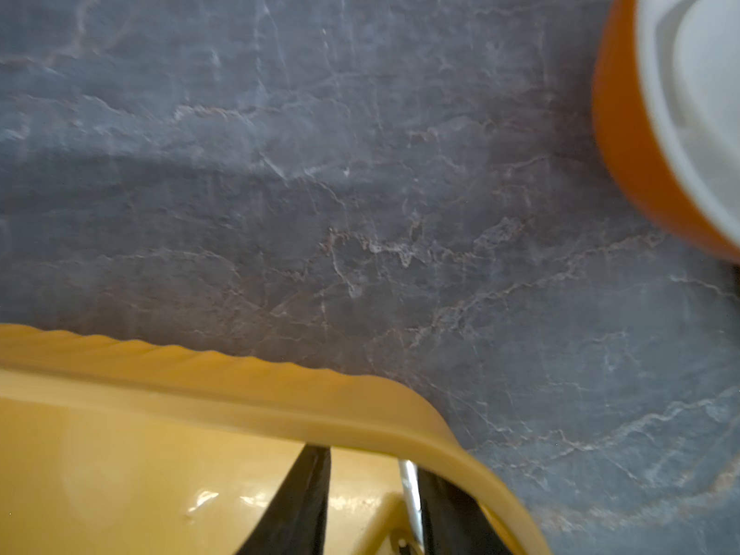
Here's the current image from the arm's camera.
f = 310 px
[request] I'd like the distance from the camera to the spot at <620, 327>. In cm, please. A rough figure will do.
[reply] 13
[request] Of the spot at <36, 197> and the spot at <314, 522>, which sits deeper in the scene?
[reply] spot at <36, 197>
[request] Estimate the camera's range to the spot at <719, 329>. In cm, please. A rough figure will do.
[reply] 13
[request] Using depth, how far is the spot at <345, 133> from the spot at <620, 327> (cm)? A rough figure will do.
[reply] 14
